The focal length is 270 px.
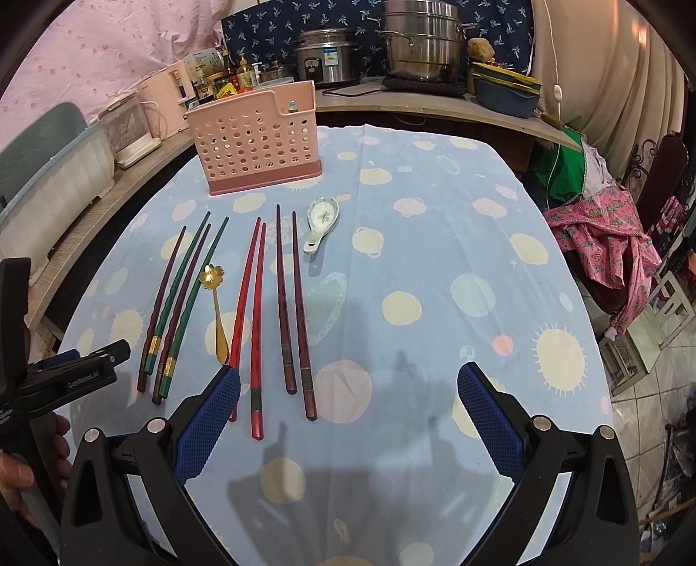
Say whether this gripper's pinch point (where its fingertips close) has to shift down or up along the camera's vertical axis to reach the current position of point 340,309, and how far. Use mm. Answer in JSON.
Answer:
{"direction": "up", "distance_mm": 22}

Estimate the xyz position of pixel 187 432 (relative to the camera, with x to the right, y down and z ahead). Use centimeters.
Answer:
(-5.0, 4.3, 6.4)

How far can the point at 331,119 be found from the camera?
0.66 metres

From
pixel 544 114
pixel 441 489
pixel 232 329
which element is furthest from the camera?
pixel 544 114

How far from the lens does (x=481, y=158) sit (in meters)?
0.41

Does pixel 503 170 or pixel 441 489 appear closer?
pixel 441 489

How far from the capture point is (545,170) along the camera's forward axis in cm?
68.2

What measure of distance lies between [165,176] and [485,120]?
2.688 ft

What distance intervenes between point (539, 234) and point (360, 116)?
604mm

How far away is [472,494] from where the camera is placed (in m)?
0.13

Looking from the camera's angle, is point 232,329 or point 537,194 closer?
point 232,329

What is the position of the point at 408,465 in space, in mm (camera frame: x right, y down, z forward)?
(40, 116, 153)

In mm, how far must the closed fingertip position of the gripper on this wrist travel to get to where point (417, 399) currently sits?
82

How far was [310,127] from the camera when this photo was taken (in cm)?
32.4

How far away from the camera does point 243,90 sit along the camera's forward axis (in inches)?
30.75

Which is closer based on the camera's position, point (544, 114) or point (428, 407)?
point (428, 407)

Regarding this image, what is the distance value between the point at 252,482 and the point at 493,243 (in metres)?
0.32

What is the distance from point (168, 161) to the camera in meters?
0.47

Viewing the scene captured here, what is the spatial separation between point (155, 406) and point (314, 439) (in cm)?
15.0

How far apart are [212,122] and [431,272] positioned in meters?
0.35

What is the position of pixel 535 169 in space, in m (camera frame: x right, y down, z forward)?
(0.649, -0.431, 0.707)

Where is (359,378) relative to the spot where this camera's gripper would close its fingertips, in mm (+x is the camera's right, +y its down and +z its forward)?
(6, 27, 66)

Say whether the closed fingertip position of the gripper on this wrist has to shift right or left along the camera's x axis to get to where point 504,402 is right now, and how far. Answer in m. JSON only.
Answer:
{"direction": "right", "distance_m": 0.052}

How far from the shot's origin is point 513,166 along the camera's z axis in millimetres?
715

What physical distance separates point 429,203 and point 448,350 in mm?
200

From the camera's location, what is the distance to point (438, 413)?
0.17 m

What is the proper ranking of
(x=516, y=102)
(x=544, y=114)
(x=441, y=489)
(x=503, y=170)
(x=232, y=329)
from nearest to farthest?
1. (x=441, y=489)
2. (x=232, y=329)
3. (x=503, y=170)
4. (x=516, y=102)
5. (x=544, y=114)
